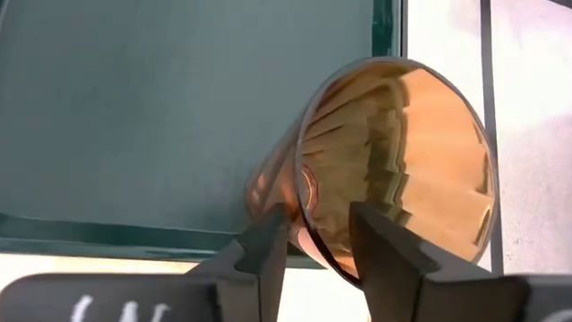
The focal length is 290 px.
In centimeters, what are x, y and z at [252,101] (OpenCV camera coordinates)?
(-2.9, -5.1, 25.7)

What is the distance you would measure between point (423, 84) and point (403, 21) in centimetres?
21.1

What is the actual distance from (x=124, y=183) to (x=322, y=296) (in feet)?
0.594

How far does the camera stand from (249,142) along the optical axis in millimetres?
250

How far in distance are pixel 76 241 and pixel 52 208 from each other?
0.103 ft

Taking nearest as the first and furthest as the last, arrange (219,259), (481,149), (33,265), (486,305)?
(486,305) → (219,259) → (481,149) → (33,265)

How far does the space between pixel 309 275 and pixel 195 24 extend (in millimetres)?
235

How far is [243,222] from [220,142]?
6.8 cm

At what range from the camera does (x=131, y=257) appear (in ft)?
0.653

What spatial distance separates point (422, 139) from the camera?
0.443 feet

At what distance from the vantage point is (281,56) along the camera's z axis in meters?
0.271

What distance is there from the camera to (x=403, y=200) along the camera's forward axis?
0.143 metres

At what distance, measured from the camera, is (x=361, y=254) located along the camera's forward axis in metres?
0.091

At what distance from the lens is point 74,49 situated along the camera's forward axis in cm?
22.8

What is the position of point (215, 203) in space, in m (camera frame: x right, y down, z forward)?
(-0.056, 0.034, 0.235)

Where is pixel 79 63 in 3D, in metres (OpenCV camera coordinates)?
(-0.159, -0.075, 0.227)

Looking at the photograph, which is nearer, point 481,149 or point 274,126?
point 481,149

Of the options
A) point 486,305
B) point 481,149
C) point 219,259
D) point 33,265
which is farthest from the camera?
point 33,265

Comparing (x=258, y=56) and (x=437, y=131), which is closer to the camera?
(x=437, y=131)

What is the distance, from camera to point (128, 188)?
220 millimetres

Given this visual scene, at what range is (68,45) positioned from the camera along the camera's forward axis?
22.7cm

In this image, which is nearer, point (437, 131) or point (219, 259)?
point (219, 259)

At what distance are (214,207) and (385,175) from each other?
13.8 cm
